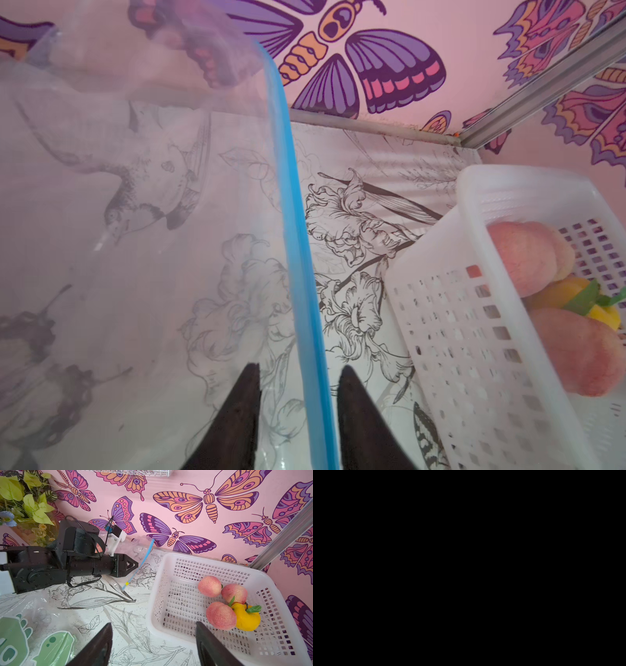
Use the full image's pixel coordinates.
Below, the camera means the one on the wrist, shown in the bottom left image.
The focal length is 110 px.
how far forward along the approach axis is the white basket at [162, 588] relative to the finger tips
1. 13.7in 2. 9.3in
2.

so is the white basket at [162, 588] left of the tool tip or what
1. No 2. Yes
1.

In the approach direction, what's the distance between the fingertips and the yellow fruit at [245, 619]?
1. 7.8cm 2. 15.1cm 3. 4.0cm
2.

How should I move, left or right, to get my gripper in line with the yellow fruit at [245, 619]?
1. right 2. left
1.

